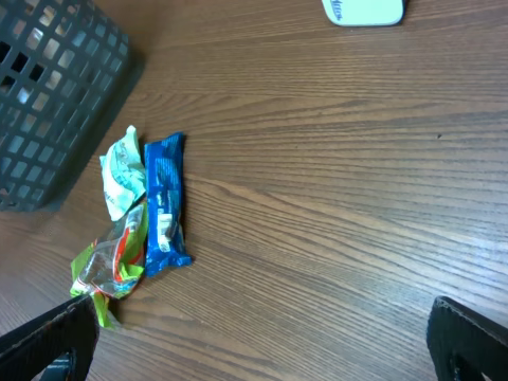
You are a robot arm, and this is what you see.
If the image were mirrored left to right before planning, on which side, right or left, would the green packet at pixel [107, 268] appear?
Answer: right
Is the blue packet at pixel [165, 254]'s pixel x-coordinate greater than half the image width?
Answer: no
